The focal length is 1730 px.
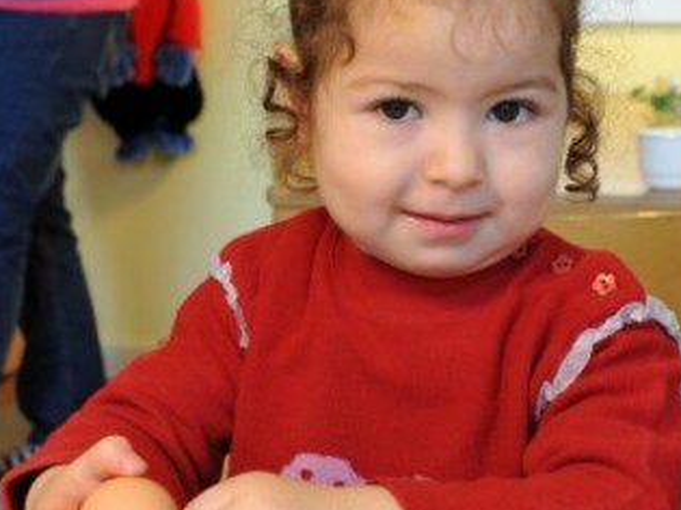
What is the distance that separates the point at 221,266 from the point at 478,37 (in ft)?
0.77

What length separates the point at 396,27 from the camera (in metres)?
0.90

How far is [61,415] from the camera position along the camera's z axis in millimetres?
3094

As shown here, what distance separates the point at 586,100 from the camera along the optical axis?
104 centimetres

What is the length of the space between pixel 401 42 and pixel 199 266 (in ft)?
10.0

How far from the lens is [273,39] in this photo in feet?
3.62

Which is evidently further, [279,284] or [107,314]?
[107,314]

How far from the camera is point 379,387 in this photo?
958 millimetres

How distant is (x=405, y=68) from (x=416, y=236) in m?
0.09

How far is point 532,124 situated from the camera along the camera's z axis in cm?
91

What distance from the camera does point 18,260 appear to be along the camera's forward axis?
110 inches

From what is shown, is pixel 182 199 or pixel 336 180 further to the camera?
pixel 182 199

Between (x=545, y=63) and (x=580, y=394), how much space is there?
0.58ft

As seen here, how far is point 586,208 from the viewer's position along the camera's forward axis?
1.81 metres

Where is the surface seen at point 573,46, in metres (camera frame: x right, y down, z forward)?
(0.13, -0.12, 0.96)

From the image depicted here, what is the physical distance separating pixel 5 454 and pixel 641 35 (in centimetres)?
153

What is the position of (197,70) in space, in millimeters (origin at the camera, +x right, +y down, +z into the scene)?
(-318, -413, 3867)

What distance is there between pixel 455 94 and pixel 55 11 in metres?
1.82

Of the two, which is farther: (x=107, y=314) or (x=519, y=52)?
(x=107, y=314)

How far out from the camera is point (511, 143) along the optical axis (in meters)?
0.90

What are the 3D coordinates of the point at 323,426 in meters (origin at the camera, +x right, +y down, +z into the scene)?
(-0.01, 0.10, 0.97)
